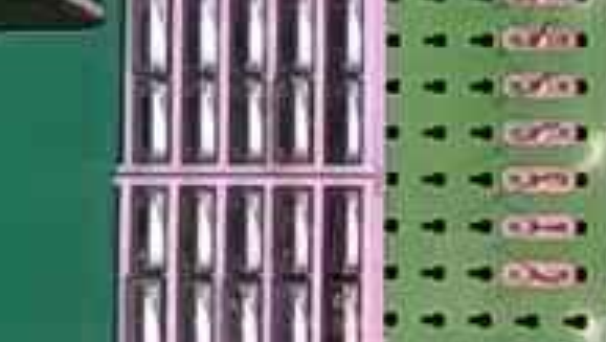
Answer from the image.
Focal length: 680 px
Estimate depth: the surface at (x=513, y=1). Measure in cm. A rough figure will do.
about 71 centimetres

i need the depth for the surface at (x=290, y=117)
Measure in cm. A rough figure will do.
about 59 centimetres

Can you measure the surface at (x=513, y=1) to the surface at (x=196, y=123)? Measure in cm. A rough figure will do.
about 36 centimetres

